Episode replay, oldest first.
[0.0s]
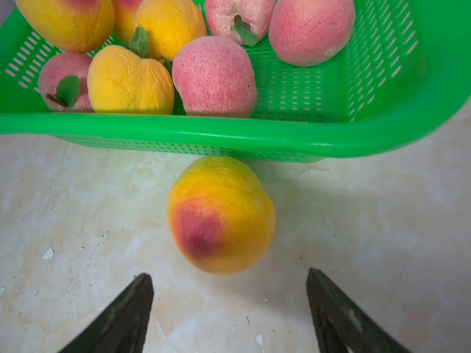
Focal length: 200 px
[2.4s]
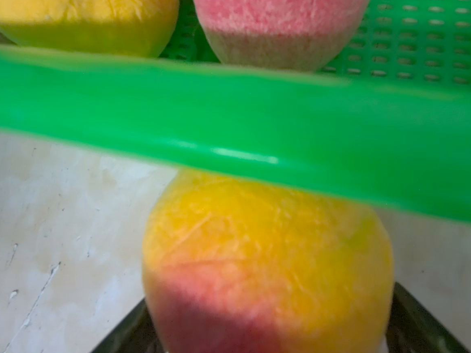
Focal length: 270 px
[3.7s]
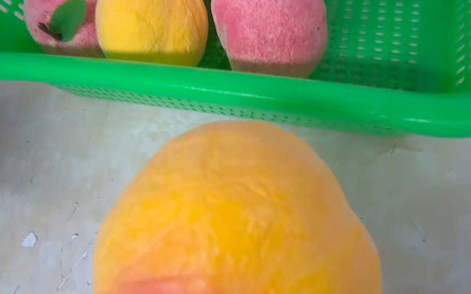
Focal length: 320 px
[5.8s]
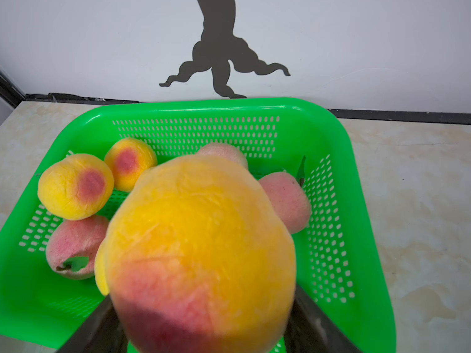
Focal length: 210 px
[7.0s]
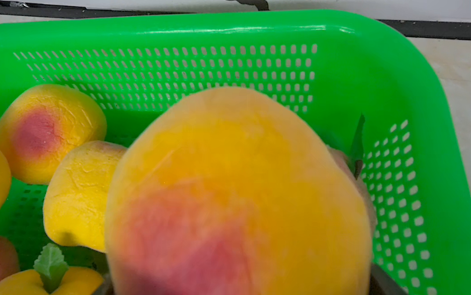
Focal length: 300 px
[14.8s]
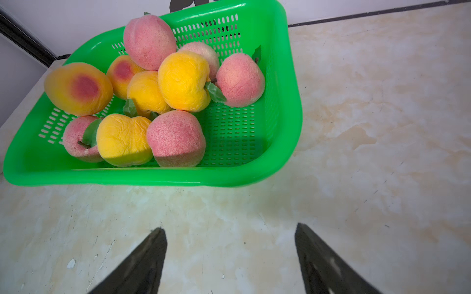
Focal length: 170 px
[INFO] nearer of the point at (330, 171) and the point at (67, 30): The point at (330, 171)
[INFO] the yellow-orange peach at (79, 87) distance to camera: 23.2 cm
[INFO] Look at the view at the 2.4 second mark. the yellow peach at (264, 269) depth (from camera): 6.5 cm
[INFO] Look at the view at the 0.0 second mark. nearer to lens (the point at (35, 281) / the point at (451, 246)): The point at (451, 246)
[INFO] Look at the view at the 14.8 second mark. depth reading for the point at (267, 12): 22.9 cm
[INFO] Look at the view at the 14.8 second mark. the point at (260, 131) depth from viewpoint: 25.4 cm
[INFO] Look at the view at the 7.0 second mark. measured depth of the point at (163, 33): 20.8 cm
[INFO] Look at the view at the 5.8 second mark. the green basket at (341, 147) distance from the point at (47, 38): 55.7 cm
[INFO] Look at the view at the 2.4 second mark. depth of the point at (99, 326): 15.6 cm
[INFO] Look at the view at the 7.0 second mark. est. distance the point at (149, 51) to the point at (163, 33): 2.0 cm
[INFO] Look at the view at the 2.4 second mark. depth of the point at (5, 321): 17.5 cm
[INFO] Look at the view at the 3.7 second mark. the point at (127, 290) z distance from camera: 6.7 cm
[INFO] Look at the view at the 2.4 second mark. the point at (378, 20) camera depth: 12.4 cm
